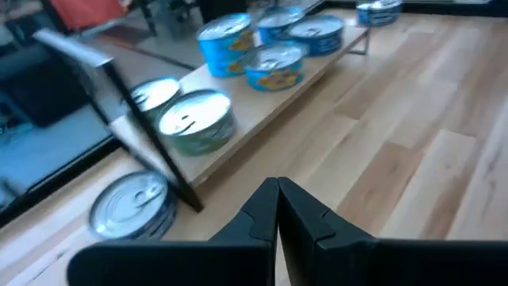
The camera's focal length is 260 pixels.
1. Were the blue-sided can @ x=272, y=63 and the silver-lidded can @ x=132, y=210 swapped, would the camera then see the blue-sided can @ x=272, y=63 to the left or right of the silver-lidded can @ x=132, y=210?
left
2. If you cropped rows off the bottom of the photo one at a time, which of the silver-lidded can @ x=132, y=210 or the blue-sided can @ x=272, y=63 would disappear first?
the silver-lidded can
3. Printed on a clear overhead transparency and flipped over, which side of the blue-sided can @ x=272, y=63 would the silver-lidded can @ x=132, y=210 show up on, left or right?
right
